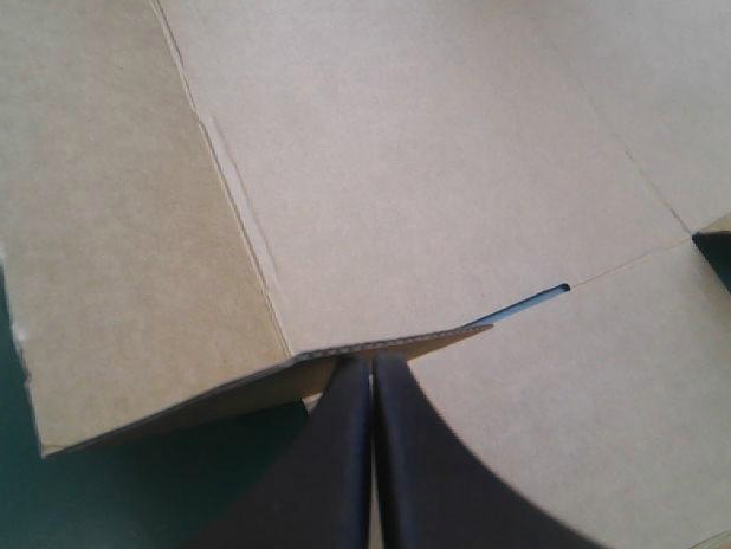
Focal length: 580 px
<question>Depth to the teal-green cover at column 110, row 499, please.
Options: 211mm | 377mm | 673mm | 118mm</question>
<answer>211mm</answer>
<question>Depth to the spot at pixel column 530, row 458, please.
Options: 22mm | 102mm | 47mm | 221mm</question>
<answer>221mm</answer>
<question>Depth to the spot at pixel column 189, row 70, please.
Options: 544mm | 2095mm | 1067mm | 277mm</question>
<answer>277mm</answer>
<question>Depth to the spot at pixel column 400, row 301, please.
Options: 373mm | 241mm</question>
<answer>241mm</answer>
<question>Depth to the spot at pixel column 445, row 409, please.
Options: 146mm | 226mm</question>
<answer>226mm</answer>
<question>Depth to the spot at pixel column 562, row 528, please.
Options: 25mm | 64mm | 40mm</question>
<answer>64mm</answer>
